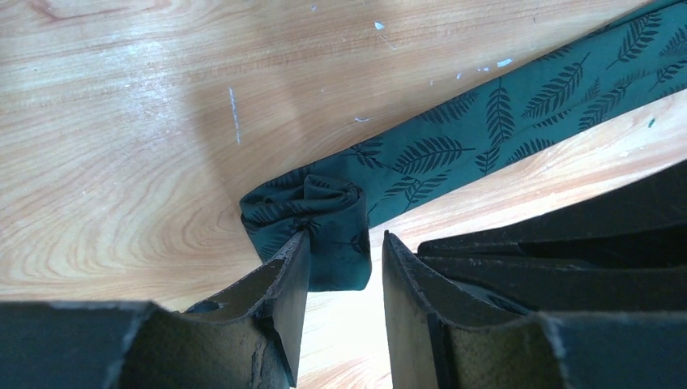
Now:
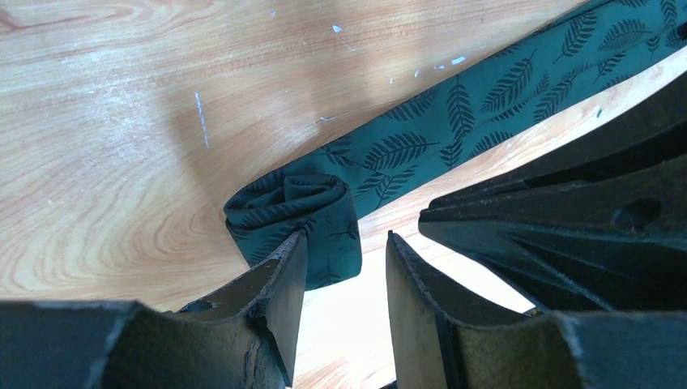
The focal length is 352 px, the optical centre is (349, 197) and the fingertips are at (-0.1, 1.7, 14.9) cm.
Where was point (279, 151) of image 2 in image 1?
[311, 151]
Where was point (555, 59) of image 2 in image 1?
[609, 64]
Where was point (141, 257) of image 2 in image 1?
[169, 250]
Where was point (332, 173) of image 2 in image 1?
[355, 177]
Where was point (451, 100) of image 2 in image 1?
[491, 104]
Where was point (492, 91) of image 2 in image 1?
[537, 97]
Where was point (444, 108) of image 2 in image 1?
[483, 112]
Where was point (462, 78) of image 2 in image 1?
[505, 81]
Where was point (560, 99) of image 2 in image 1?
[610, 106]
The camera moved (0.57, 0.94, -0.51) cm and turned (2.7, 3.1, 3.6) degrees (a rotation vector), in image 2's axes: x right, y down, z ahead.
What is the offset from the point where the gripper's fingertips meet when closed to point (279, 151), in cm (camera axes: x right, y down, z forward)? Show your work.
In image 1: (311, 151)
Lens distortion: small
Without the rotation = (311, 151) rotated by (-2.7, -3.1, -3.6) degrees = (290, 171)
Shift in y = 171 - 151 = 20 px
Pixels from centre = 171 - 197 = -26 px
Depth = (focal length * move down - pixels from centre * move ahead) / shift = (352 * 0.94 - (-26) * (-0.51)) / 20 = (330.88 - 13.26) / 20 = 317.62 / 20 = 15.9 cm
Right of the camera = (x - centre x) * depth / focal length = (279 - 349) * 15.9 / 352 = -3.2 cm
Down from the camera = (y - centre y) * depth / focal length = (151 - 197) * 15.9 / 352 = -2.1 cm
From the fingertips = (right, down, depth) - fingertips = (-3.2, -2.1, 15.9) - (-0.1, 1.7, 14.9) = (-3.1, -3.8, 1.0) cm
If I closed now, would that point be between the fingertips? no
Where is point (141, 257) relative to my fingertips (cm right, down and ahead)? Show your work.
In image 1: (169, 250)
Lens distortion: small
Without the rotation = (169, 250) rotated by (-2.7, -3.1, -3.6) degrees = (147, 281)
Shift in y = 281 - 257 = 24 px
Pixels from centre = 281 - 197 = 84 px
Depth = (focal length * move down - pixels from centre * move ahead) / shift = (352 * 0.94 - 84 * (-0.51)) / 24 = (330.88 - (-42.84)) / 24 = 373.72 / 24 = 15.6 cm
Right of the camera: about -9.4 cm
Down from the camera: about 2.7 cm
From the fingertips = (right, down, depth) - fingertips = (-9.4, 2.7, 15.6) - (-0.1, 1.7, 14.9) = (-9.3, 1.0, 0.7) cm
If I closed now, would that point be between the fingertips? no
